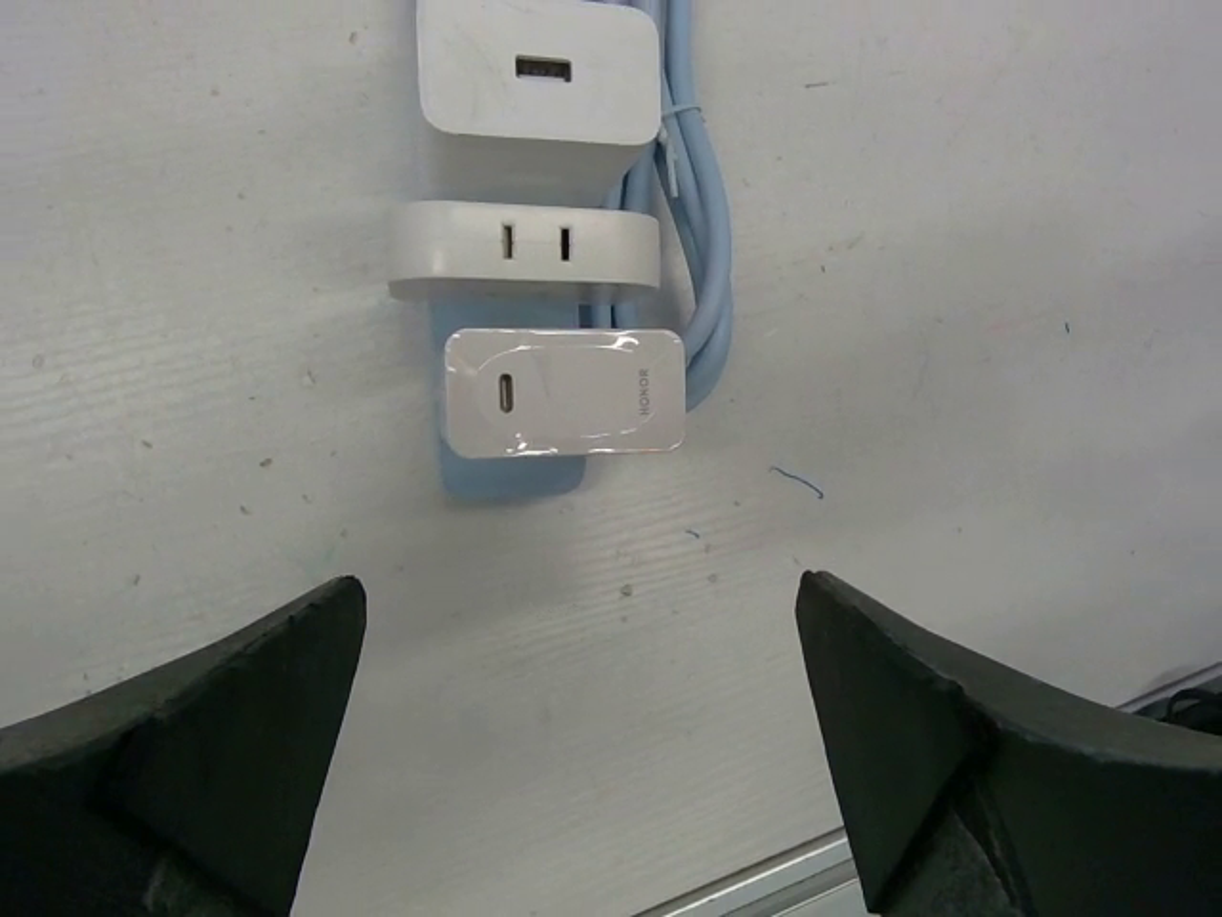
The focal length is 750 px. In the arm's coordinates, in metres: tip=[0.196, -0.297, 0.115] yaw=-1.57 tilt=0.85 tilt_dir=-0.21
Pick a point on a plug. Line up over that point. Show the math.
Plug: at (527, 392)
Where the gripper would land: (521, 532)
Error right in the picture ≈ -0.009 m
Error up in the picture ≈ 0.040 m
Picture right, in the arm's axes = (cos(yaw), sin(yaw)) = (cos(-1.57), sin(-1.57)) = (0.001, -1.000)
Picture up, in the arm's axes = (-sin(yaw), cos(yaw)) = (1.000, 0.001)
Move = error right * picture right + error up * picture up = -0.009 * (0.001, -1.000) + 0.040 * (1.000, 0.001) = (0.040, 0.009) m
Goal = tip + move = (0.196, -0.297) + (0.040, 0.009) = (0.236, -0.288) m
Distance to move = sqrt(0.040^2 + 0.009^2) = 0.041 m
Lined up already (within 0.02 m)? 0.041 >= 0.02, so no
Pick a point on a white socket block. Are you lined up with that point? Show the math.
White socket block: at (451, 247)
Where the gripper would land: (521, 532)
Error right in the picture ≈ -0.025 m
Error up in the picture ≈ 0.070 m
Picture right, in the arm's axes = (cos(yaw), sin(yaw)) = (cos(-1.57), sin(-1.57)) = (0.001, -1.000)
Picture up, in the arm's axes = (-sin(yaw), cos(yaw)) = (1.000, 0.001)
Move = error right * picture right + error up * picture up = -0.025 * (0.001, -1.000) + 0.070 * (1.000, 0.001) = (0.070, 0.025) m
Goal = tip + move = (0.196, -0.297) + (0.070, 0.025) = (0.266, -0.272) m
Distance to move = sqrt(0.070^2 + 0.025^2) = 0.074 m
Lined up (within 0.02 m)? 0.074 >= 0.02, so no
